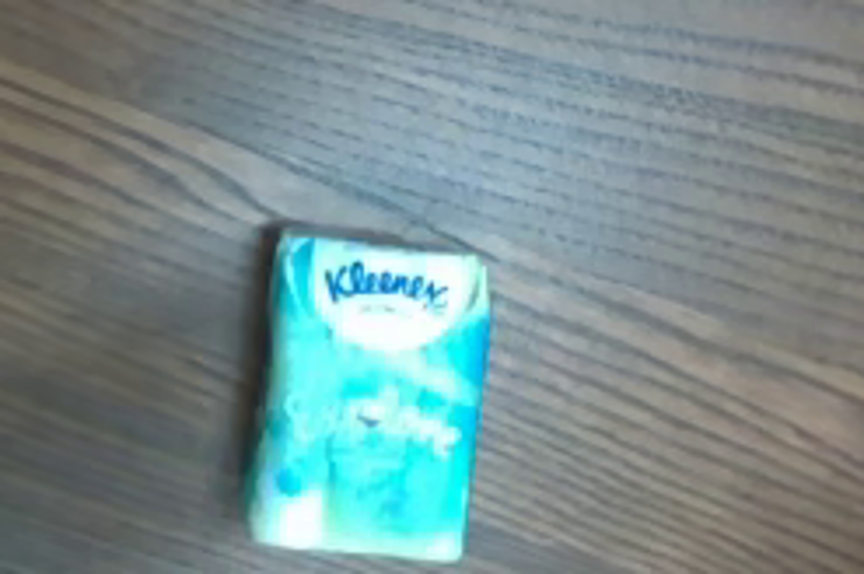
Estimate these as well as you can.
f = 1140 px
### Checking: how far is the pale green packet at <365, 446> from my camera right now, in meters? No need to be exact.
0.27

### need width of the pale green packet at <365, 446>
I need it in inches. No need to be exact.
2

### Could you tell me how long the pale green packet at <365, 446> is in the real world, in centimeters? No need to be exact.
7

